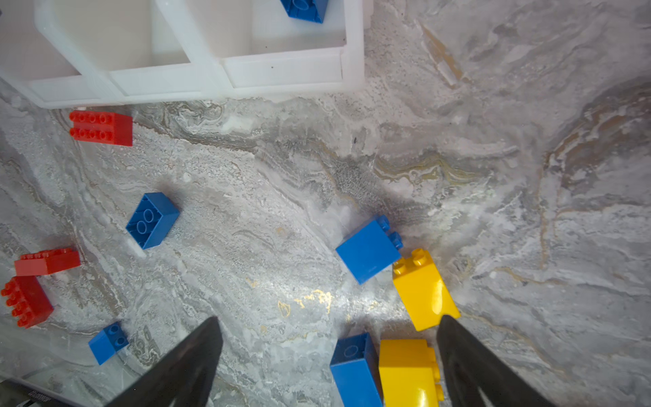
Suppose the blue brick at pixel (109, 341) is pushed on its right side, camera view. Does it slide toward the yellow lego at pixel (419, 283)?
no
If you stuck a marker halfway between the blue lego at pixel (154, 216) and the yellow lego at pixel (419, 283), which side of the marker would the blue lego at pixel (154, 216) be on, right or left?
left
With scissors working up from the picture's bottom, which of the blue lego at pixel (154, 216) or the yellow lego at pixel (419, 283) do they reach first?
the yellow lego
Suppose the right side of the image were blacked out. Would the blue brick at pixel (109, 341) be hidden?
no
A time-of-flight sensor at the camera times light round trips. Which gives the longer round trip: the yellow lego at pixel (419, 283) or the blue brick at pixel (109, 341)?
the blue brick
